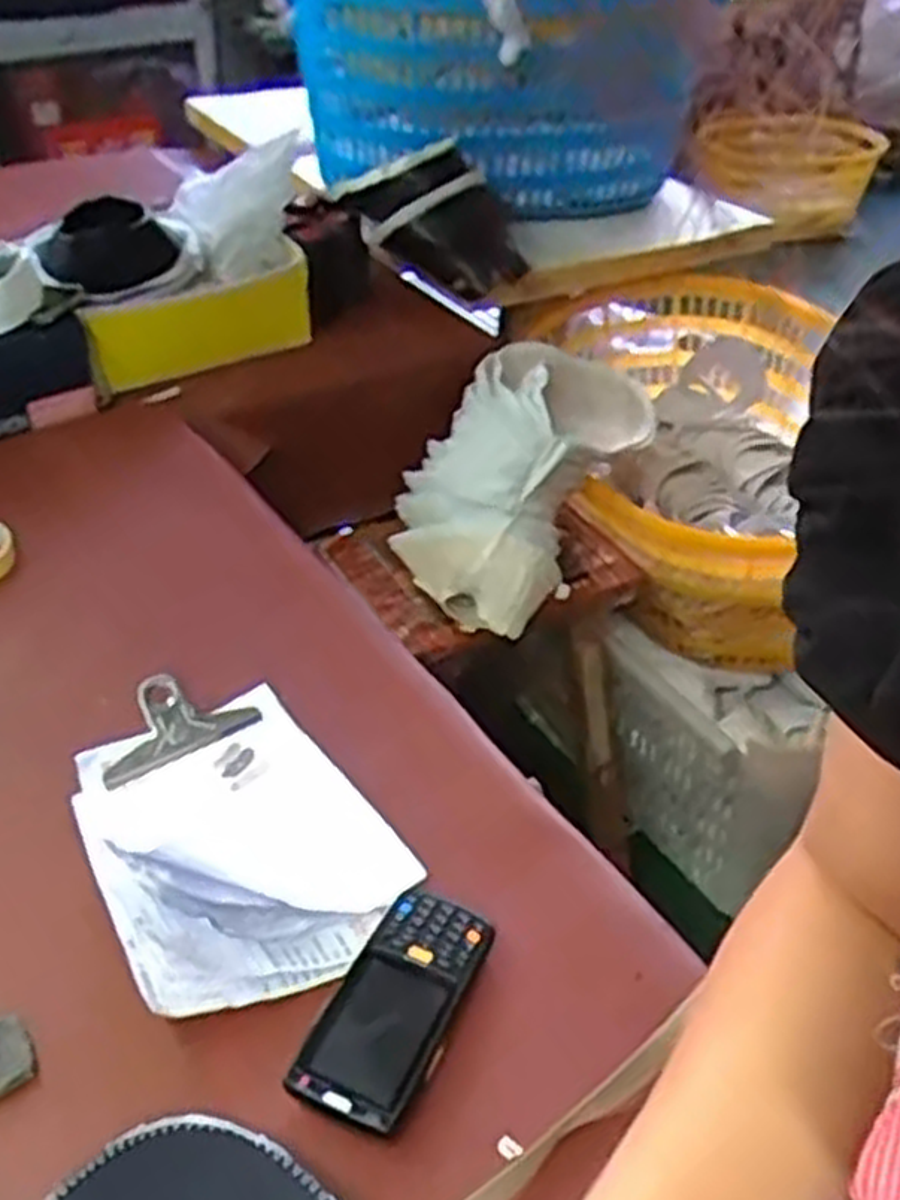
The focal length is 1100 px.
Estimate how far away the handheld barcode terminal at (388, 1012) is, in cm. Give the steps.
Edges: (459, 905), (332, 1117)
Real size ≈ 14.2 cm
Apparent size = √((459 - 332)² + (1117 - 905)²) = 247 px
Depth = focal length × real size / apparent size = 1100 × 14.2 / 247 = 63.2 cm
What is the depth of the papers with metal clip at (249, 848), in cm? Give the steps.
Edges: (137, 691), (362, 950)
Real size ≈ 22.7 cm
Apparent size = √((362 - 137)² + (950 - 691)²) = 343 px
Depth = focal length × real size / apparent size = 1100 × 22.7 / 343 = 72.8 cm
